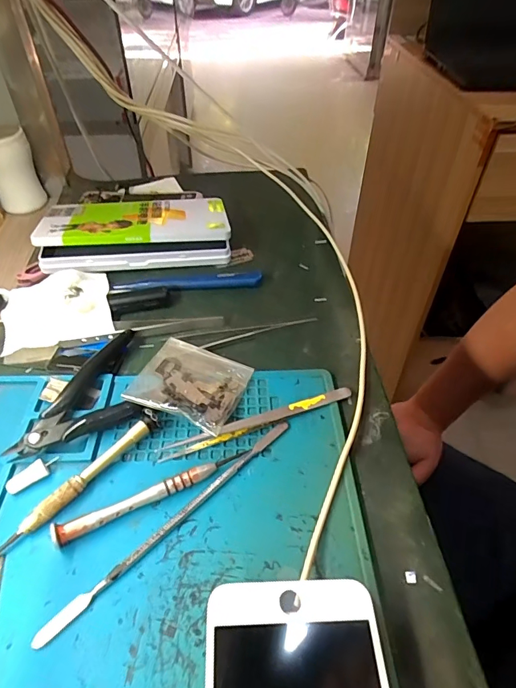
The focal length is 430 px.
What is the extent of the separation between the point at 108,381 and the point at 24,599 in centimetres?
13.9

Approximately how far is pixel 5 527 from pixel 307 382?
20.5cm

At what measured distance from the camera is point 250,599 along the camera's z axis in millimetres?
199

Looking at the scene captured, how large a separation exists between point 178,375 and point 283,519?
0.378 ft

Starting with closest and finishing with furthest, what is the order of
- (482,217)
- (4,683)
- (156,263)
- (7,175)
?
(4,683) → (156,263) → (7,175) → (482,217)

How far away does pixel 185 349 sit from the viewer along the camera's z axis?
320 mm

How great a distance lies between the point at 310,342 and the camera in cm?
34.0

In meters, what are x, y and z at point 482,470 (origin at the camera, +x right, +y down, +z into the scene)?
(0.272, 0.154, 0.532)

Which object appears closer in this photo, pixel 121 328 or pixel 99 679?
pixel 99 679

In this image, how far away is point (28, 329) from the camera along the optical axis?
340mm

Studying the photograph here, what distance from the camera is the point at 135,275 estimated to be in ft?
1.30

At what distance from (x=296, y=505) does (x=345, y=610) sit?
2.39 inches

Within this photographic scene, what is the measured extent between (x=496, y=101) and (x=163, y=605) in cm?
80.7

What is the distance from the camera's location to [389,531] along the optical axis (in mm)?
241

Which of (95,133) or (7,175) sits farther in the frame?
(95,133)

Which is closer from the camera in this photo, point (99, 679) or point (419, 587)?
point (99, 679)

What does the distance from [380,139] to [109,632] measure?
77.3 cm

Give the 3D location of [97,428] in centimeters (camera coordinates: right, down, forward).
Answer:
(-10.4, 5.5, 27.6)

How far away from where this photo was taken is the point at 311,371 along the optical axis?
1.037ft

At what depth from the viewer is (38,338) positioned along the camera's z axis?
335 millimetres

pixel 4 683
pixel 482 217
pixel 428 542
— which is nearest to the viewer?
pixel 4 683

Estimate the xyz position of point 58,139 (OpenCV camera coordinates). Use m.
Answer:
(-0.234, -0.240, 0.493)

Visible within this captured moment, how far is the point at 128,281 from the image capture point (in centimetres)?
38.9
